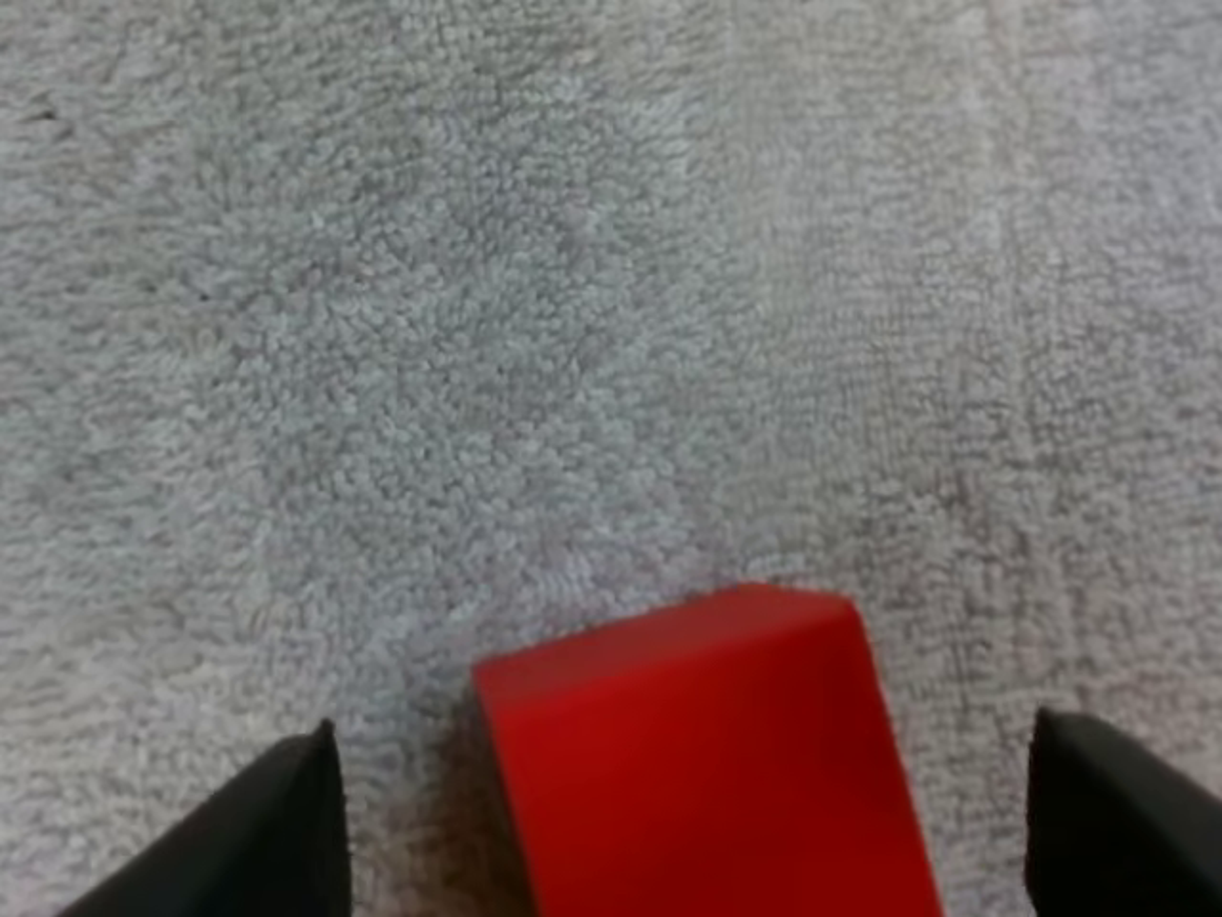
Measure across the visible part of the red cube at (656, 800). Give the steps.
Physical size ≈ 4.0 cm
Edge pixels: (518, 839), (890, 736)
Apparent size = √((890 − 518)² + (839 − 736)²) = 386 px
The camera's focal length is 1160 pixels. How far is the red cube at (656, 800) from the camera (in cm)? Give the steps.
Depth = focal length × physical size / apparent size = 1160 × 4.0 / 386 = 12.0 cm
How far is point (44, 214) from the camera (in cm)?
14.4
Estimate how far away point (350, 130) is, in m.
0.151
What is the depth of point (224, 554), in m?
0.147
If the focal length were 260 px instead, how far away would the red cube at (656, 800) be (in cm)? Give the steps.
Depth = focal length × physical size / apparent size = 260 × 4.0 / 386 = 2.7 cm
